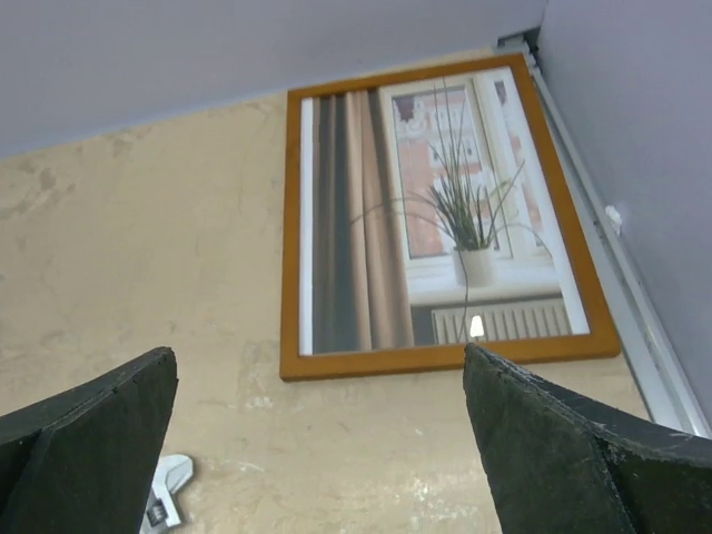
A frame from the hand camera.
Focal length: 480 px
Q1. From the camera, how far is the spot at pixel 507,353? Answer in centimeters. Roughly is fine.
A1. 50 cm

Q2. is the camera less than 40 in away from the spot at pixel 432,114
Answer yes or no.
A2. Yes

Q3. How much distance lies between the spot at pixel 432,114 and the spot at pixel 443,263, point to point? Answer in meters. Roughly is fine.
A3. 0.23 m

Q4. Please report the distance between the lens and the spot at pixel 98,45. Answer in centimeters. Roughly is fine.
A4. 64 cm

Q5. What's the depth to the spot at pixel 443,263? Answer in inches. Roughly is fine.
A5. 22 in

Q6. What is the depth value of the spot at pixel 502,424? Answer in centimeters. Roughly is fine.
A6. 11 cm

